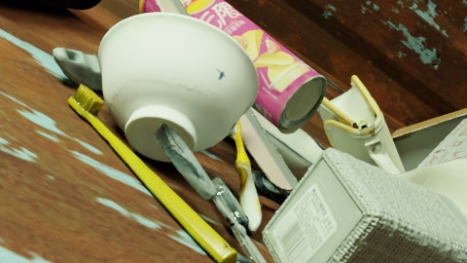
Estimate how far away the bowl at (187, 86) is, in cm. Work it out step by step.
Edge pixels: (101, 84), (258, 84)
Real span across the view: about 11.2 cm
Span in pixels = 258 - 101 = 157 px
Focal length: about 890 px
Depth = focal length * real span / span in pixels = 890 * 11.2 / 157 = 63.5 cm
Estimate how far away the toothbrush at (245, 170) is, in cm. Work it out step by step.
Edge pixels: (233, 130), (257, 231)
Real span across the view: about 8.2 cm
Span in pixels = sqrt((257 - 233)^2 + (231 - 130)^2) = 104 px
Depth = focal length * real span / span in pixels = 890 * 8.2 / 104 = 70.2 cm
